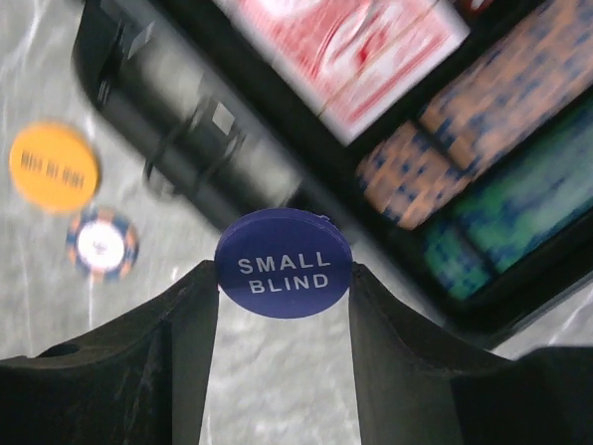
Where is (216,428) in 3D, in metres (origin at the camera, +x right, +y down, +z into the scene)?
(-0.053, 0.137, 0.289)

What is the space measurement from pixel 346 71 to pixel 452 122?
50 millimetres

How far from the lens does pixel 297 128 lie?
0.181 m

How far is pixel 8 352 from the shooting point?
275 mm

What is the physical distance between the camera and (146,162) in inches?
8.32

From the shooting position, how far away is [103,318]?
26.4cm

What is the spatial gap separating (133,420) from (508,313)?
7.16 inches

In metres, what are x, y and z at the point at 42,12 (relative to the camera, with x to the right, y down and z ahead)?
(-0.124, -0.102, 0.208)

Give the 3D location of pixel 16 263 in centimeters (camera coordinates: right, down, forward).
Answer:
(-16.5, 2.4, 25.4)

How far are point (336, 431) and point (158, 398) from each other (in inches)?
9.26

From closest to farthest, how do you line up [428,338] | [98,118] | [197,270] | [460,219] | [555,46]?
1. [428,338]
2. [197,270]
3. [555,46]
4. [460,219]
5. [98,118]

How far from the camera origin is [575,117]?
0.182m

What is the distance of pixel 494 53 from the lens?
0.175 meters

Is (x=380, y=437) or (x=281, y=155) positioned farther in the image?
(x=281, y=155)

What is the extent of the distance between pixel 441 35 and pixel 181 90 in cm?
12.4

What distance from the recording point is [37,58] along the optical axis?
0.706 feet

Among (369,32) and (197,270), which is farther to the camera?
(369,32)

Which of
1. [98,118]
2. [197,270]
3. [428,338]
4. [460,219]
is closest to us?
[428,338]

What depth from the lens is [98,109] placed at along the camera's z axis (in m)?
0.206

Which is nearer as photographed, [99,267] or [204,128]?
[204,128]

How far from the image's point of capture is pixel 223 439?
292 mm

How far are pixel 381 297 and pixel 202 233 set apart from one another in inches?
6.08

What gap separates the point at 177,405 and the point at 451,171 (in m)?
0.139
